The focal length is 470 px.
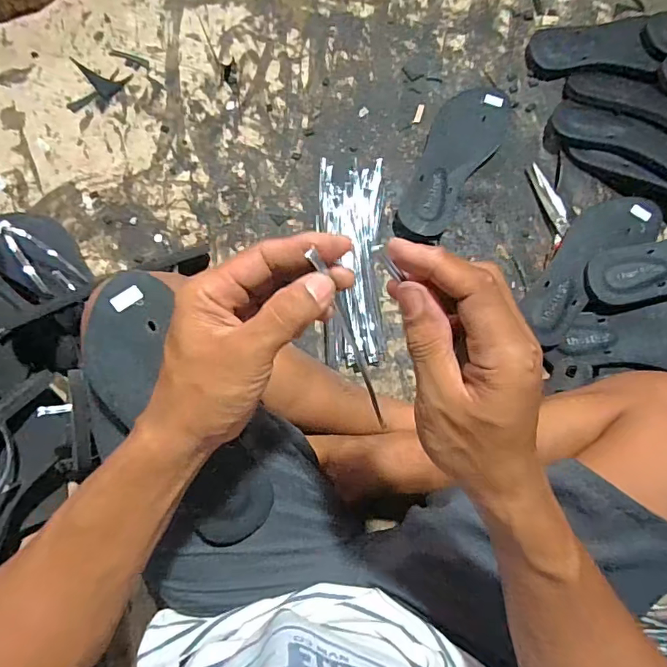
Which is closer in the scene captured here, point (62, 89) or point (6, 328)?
point (6, 328)

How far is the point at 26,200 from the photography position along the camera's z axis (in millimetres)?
679

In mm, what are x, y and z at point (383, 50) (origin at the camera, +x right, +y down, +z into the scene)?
(72, -406, 688)

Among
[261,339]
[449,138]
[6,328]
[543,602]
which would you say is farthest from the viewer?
[449,138]

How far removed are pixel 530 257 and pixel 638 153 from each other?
7.13 inches

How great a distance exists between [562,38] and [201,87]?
0.506 metres

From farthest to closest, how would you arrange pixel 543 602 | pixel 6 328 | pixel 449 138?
pixel 449 138 → pixel 6 328 → pixel 543 602

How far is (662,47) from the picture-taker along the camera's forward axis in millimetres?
609

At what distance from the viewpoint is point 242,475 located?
413 millimetres

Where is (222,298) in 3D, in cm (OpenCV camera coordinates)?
(-6.0, -1.9, 25.8)

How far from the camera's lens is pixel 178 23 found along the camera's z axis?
713 millimetres

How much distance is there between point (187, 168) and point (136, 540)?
54.6cm

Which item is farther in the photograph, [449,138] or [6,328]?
[449,138]

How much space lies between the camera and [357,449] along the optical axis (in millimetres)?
518

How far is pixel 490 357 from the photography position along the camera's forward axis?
22.5 cm

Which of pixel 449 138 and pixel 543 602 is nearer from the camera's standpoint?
pixel 543 602

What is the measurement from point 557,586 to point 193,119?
703mm

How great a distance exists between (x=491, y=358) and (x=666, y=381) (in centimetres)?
27.6

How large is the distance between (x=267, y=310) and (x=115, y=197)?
548 millimetres

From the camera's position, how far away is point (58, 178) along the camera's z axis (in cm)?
68.4

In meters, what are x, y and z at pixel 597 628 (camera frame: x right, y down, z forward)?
(0.150, 0.168, 0.259)

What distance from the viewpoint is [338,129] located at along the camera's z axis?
0.675 metres

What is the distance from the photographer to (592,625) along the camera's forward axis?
0.847ft
